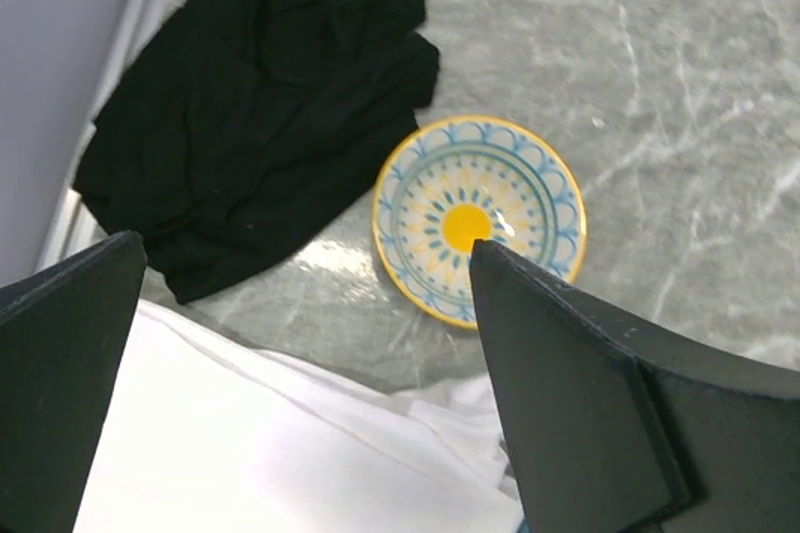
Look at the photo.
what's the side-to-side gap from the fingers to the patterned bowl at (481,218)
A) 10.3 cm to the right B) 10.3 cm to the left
A) 10.3 cm to the right

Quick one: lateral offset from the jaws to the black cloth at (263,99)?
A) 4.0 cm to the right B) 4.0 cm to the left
B) 4.0 cm to the left

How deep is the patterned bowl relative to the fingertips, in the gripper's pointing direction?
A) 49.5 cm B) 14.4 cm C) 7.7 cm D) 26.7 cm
B) 14.4 cm

